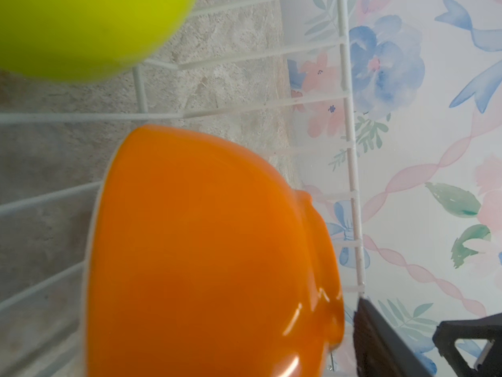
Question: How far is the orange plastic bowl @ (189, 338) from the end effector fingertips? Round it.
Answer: 3 centimetres

